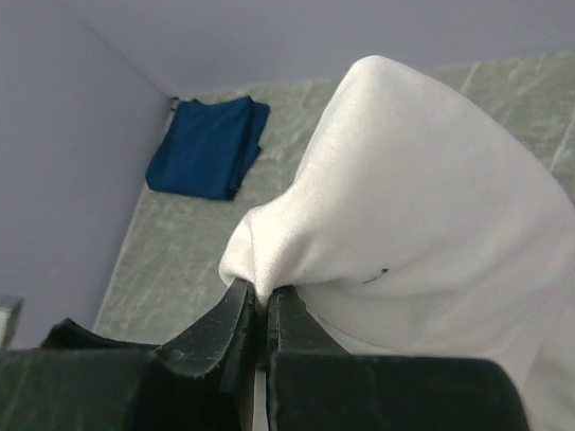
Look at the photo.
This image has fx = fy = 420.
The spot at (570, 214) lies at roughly 18cm from the camera.
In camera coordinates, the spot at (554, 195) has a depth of 17cm.
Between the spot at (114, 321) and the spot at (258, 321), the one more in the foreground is the spot at (258, 321).
